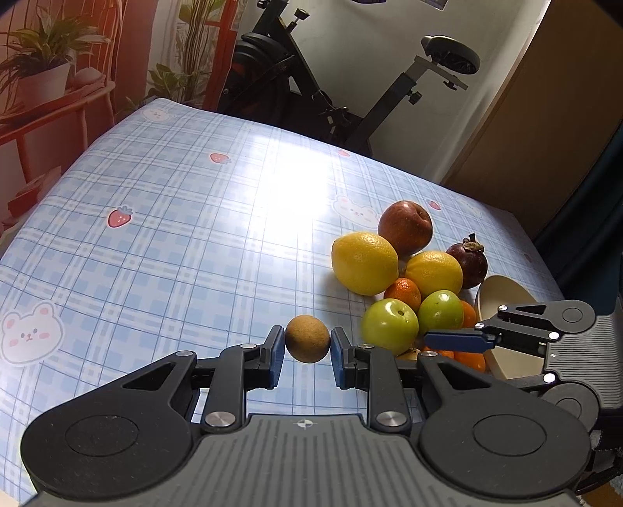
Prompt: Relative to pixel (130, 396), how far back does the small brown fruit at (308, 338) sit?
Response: 0.079 metres.

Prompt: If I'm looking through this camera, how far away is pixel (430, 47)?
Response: 0.634 metres.

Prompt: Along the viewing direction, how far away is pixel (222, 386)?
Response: 0.073 metres.

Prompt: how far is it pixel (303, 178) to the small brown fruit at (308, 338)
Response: 0.272 metres.

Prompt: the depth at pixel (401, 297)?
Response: 0.246 metres.

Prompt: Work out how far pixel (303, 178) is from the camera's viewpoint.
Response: 0.369 metres.

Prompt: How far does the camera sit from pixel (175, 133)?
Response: 0.354 metres.

